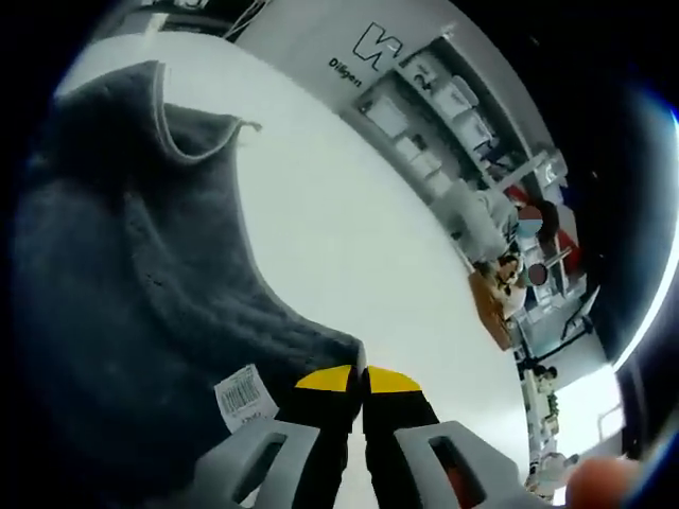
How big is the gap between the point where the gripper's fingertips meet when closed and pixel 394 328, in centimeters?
16.1

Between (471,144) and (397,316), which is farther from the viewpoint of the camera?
(471,144)

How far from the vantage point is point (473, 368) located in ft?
1.396

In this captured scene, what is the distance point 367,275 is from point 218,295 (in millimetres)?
203

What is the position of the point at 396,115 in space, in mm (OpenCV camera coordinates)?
(409, -1390, 1718)

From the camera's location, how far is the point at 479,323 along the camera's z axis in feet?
2.116

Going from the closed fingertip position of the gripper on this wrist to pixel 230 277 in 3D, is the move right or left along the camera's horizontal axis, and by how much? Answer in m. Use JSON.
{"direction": "left", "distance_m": 0.099}

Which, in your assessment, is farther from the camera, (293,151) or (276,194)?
(293,151)

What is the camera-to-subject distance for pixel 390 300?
310 millimetres

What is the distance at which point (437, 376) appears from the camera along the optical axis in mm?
298

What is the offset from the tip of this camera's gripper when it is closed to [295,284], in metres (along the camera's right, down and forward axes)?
(-0.063, -0.037, 0.073)

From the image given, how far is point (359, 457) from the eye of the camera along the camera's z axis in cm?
14.2

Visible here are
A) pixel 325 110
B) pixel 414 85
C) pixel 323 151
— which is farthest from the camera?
pixel 414 85

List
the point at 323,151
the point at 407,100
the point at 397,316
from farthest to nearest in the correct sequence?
1. the point at 407,100
2. the point at 323,151
3. the point at 397,316

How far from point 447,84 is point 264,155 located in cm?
186.2

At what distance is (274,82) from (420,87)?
4.660 feet

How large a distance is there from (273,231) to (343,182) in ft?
0.766

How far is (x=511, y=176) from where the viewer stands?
1.646 meters

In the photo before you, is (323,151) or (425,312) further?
(323,151)

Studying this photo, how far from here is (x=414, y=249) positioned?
0.491 meters

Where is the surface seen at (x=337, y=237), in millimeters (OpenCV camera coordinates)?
(-19, -36, 295)

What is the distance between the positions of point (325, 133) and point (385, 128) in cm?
170.0

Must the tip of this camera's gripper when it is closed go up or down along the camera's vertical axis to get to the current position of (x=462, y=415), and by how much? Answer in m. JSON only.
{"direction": "down", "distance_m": 0.209}

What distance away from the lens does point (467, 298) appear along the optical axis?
0.666 meters

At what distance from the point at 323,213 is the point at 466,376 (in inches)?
16.27

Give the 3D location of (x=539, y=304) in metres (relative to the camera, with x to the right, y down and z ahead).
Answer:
(3.307, 0.713, 2.889)

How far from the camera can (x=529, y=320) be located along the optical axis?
10.931 ft
